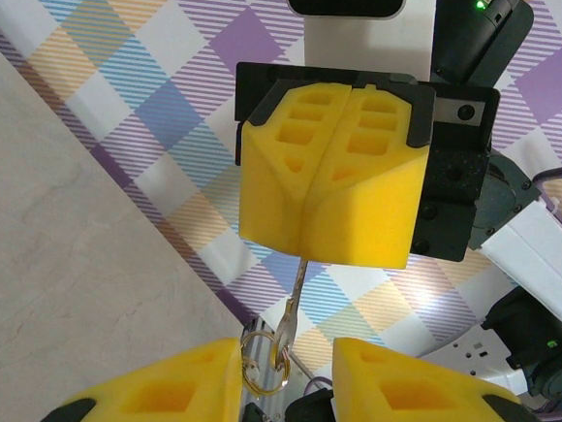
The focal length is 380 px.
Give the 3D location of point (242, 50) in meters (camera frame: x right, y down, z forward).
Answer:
(-0.062, -0.262, 0.623)

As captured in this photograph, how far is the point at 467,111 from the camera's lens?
146 millimetres

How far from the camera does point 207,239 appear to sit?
72.0 centimetres

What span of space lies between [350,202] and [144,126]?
65.3cm

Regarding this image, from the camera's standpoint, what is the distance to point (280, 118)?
0.109 m

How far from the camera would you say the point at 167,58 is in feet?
2.080

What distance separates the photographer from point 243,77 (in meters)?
0.154

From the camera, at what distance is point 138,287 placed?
0.512 metres

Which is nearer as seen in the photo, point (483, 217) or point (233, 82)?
point (483, 217)

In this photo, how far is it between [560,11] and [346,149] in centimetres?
68.8

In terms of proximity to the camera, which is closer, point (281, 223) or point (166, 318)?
point (281, 223)

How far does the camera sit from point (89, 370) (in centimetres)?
37.8

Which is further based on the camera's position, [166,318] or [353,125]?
[166,318]

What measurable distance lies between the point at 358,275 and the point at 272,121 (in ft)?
2.128

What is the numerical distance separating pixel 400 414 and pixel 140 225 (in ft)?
1.962

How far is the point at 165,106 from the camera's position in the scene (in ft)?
2.152

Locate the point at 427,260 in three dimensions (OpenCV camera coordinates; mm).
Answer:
(273, 92, 702)
